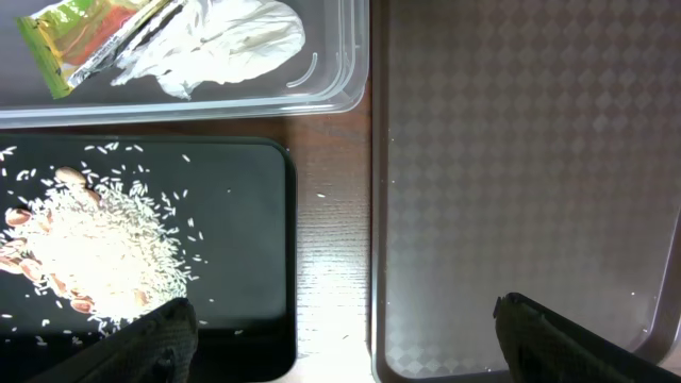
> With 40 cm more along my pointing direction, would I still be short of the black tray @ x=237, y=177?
no
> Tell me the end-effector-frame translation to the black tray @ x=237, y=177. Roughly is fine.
8 cm to the left, 3 cm down, 17 cm forward
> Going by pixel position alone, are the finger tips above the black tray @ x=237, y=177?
no
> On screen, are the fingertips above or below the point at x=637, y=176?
below
